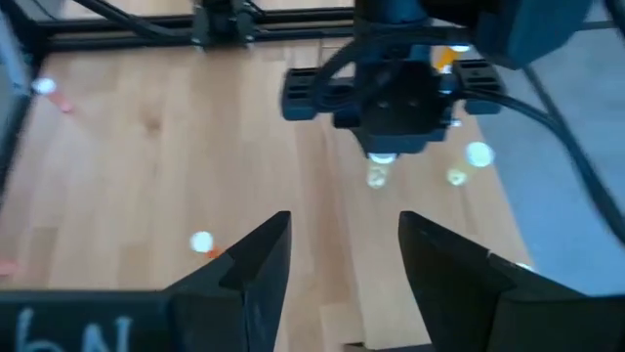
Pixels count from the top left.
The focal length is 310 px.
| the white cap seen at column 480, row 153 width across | 1.1 in |
